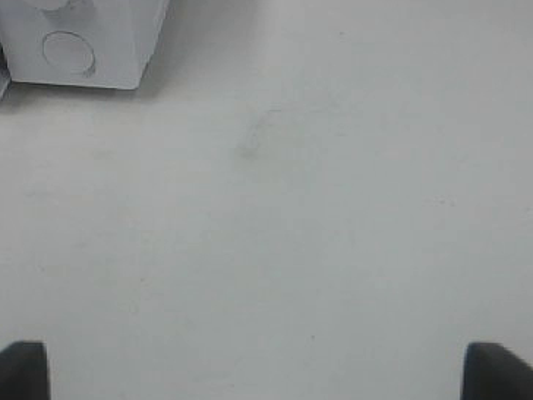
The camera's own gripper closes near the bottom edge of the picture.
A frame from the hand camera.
From the lens, the round button seen at [68, 50] is about 19.8 in away.
Compared with the jaws, the round button seen at [68, 50] is off to the left.
